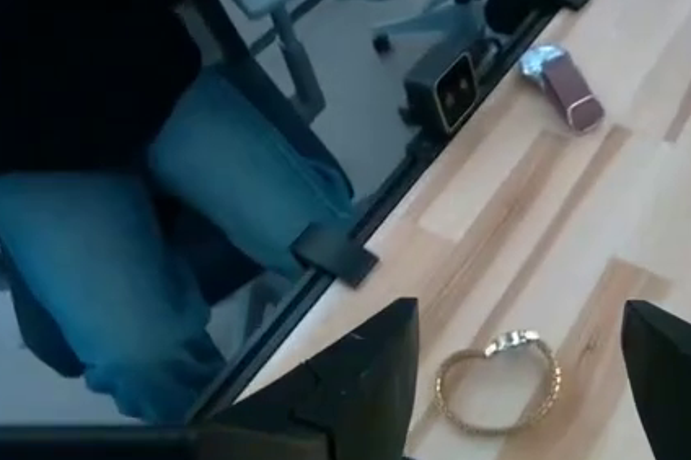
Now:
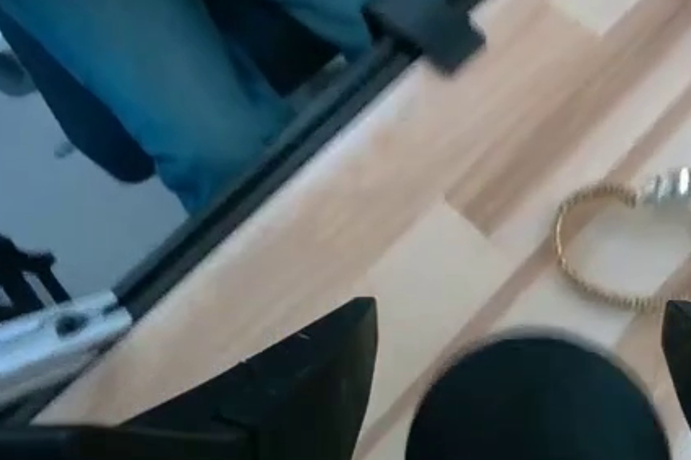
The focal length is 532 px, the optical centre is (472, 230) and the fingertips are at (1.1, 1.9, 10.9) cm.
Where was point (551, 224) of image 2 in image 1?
[434, 386]
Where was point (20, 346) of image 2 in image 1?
out of view
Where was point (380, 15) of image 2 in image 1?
[304, 255]
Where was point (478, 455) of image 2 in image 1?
out of view
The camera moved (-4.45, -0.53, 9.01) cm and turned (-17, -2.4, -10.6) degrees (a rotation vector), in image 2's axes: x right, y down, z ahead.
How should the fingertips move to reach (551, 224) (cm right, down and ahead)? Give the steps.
Same point in image 1: (434, 386)
Lens distortion: small
Corrected for the turn = (434, 386) rotated by (17, 2.4, 10.6) degrees = (445, 217)
Parallax in x = 445 - 551 = -106 px
Pixels from centre = 445 - 472 = -27 px
Depth = (focal length · move right - pixels from centre · move ahead) / parallax = (532 · (-4.45) - (-27) · 9.01) / (-106) = (-2367.4 - (-243.27)) / (-106) = -2124.13 / (-106) = 20.0 cm
Right of the camera = (x - centre x) · depth / focal length = (551 - 472) · 20.0 / 532 = 3.0 cm
Down from the camera = (y - centre y) · depth / focal length = (224 - 230) · 20.0 / 532 = -0.2 cm
From the fingertips = (right, down, depth) - fingertips = (3.0, -0.2, 20.0) - (1.1, 1.9, 10.9) = (1.9, -2.1, 9.1) cm
Would closing now pinch that exact spot? no
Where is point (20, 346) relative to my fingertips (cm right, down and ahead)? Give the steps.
Same point in image 1: out of view, so can't triangulate
Estimated depth ≈ 18.9 cm
Right of the camera ≈ -16.3 cm
Down from the camera ≈ 4.2 cm
From the fingertips = (right, down, depth) - fingertips = (-16.3, 4.2, 18.9) - (1.1, 1.9, 10.9) = (-17.4, 2.3, 8.0) cm
Would closing now pinch that exact spot? no
